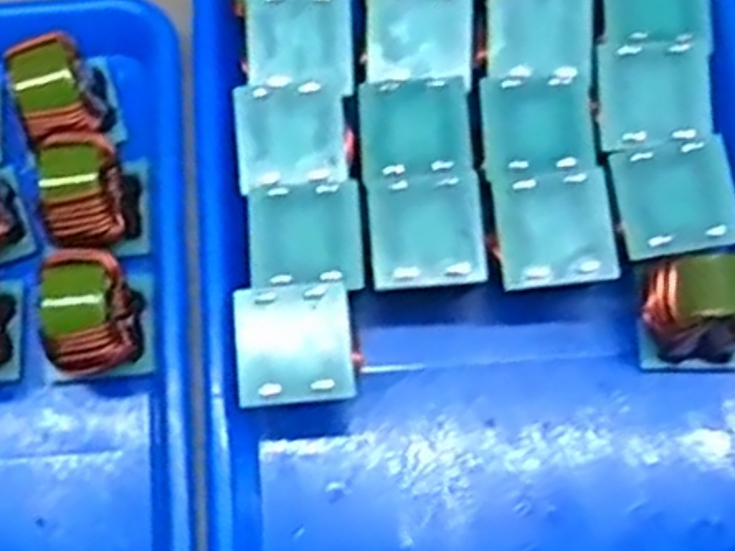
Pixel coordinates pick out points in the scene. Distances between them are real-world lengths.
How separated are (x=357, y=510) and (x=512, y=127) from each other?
0.565 feet

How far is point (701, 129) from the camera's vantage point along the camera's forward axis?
1.390ft

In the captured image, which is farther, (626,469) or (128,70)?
(128,70)

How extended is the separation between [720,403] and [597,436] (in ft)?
0.173

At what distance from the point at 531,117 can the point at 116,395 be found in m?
0.211

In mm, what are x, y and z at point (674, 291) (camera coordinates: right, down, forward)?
(121, 6, 404)

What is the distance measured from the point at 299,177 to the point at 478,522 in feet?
0.532

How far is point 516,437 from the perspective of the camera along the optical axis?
437 mm

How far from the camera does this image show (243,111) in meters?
0.425

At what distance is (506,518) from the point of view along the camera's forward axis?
42.4 centimetres

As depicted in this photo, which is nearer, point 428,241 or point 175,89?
point 428,241

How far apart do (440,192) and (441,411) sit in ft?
0.318

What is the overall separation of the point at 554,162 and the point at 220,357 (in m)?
0.158

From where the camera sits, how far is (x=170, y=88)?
46.3 centimetres

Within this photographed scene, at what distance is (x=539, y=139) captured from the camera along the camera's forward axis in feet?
1.386

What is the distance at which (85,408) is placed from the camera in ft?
1.408

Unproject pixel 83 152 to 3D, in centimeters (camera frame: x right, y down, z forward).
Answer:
(-12.0, -5.2, 42.1)

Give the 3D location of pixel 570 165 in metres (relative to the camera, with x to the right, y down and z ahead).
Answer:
(0.082, -0.045, 0.417)

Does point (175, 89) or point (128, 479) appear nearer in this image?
point (128, 479)

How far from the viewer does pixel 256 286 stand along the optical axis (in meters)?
0.399

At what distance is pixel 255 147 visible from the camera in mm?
422
